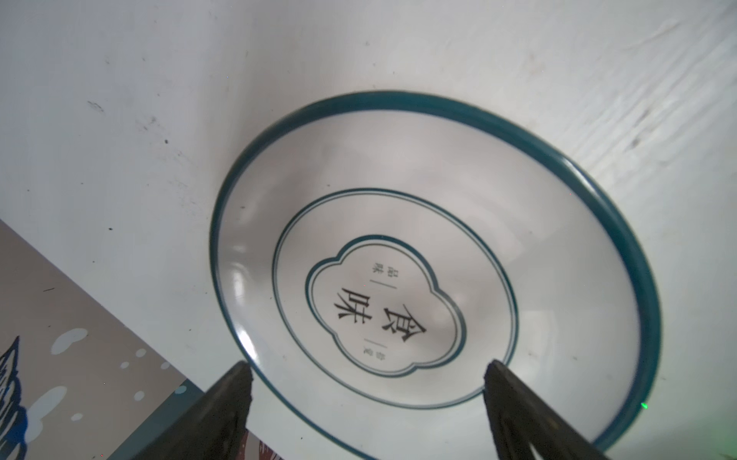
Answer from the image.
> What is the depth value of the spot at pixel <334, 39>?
The depth of the spot at pixel <334, 39> is 0.092 m.
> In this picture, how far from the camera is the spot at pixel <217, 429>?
The photo places the spot at pixel <217, 429> at a depth of 0.074 m.
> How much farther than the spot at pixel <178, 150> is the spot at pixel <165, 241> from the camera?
Measured from the camera, the spot at pixel <165, 241> sits behind the spot at pixel <178, 150> by 0.032 m.
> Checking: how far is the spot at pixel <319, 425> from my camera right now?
The spot at pixel <319, 425> lies at roughly 0.175 m from the camera.
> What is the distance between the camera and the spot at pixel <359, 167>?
The camera's distance to the spot at pixel <359, 167> comes out to 0.104 m.
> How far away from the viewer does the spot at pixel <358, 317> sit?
Looking through the camera, the spot at pixel <358, 317> is about 0.132 m away.
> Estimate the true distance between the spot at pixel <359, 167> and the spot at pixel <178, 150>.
The spot at pixel <359, 167> and the spot at pixel <178, 150> are 0.102 m apart.
